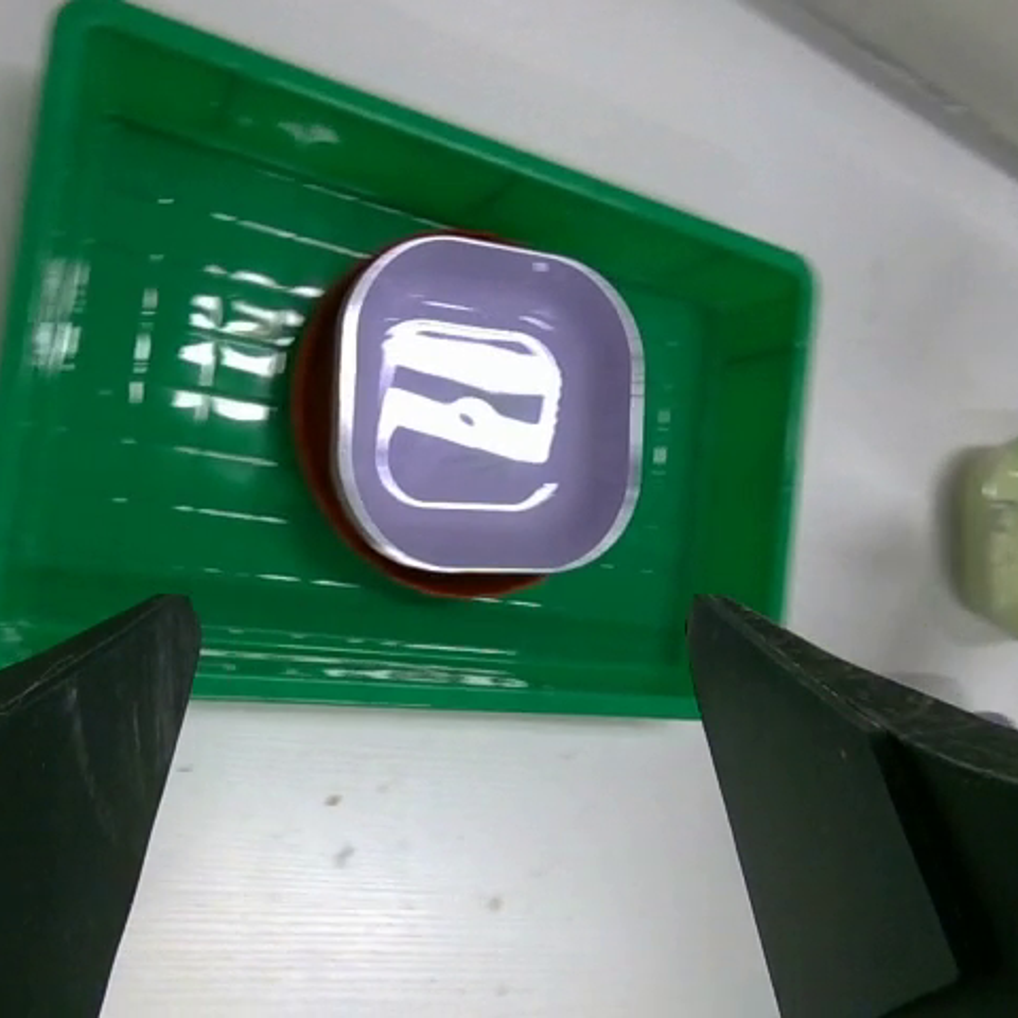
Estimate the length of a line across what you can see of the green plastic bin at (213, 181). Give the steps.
Actual size ≈ 24.1 cm
Opposite edges: (356, 703), (446, 126)
Size in the image = √((446 - 356)² + (703 - 126)²) = 584 px
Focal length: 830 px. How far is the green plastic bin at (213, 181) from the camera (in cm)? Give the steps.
Distance = focal length × actual size / size in the image = 830 × 24.1 / 584 = 34.3 cm
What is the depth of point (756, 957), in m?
0.505
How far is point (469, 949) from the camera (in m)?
0.419
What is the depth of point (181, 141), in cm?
35.2
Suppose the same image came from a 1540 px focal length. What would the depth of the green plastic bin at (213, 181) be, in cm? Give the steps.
Distance = focal length × actual size / size in the image = 1540 × 24.1 / 584 = 63.6 cm
